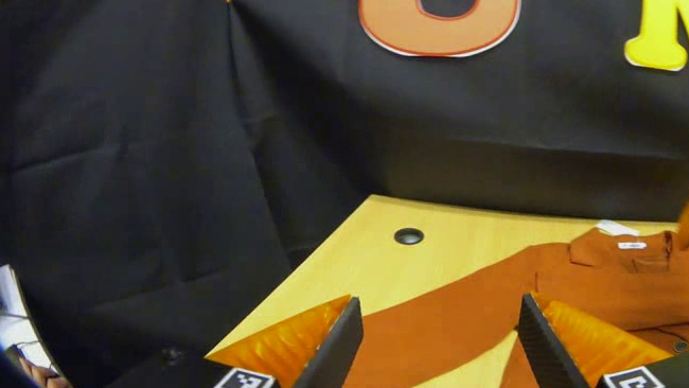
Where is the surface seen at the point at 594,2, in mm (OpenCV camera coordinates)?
(350, -329, 325)

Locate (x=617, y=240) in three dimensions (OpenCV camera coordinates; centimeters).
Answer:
(46.4, 10.7, 44.6)

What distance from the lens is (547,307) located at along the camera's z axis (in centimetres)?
11.6

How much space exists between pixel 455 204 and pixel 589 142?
310 mm

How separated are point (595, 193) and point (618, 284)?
8.87 inches

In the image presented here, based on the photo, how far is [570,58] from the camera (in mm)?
385

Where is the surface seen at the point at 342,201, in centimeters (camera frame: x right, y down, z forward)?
(-0.5, 2.1, 78.3)

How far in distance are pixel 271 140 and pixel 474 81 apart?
432 mm

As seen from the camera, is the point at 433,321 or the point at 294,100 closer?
the point at 433,321

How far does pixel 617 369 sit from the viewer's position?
0.214 feet

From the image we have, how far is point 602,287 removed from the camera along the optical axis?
0.360m

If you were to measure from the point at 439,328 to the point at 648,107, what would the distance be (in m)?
0.490

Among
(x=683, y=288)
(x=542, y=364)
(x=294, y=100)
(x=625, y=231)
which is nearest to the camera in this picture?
(x=542, y=364)

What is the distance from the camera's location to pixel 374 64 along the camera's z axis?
0.538 m

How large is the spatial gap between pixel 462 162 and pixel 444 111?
0.391 ft

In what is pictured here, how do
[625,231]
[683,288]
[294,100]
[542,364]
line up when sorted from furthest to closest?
[294,100] > [625,231] > [683,288] > [542,364]

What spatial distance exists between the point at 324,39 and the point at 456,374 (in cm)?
60.6

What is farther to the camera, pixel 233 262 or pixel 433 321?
pixel 233 262

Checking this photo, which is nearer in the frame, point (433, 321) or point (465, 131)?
point (433, 321)

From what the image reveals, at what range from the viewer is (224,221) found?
709mm

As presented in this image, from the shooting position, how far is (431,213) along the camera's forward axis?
66.1 centimetres

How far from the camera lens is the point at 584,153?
451 millimetres

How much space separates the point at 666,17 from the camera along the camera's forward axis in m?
0.264
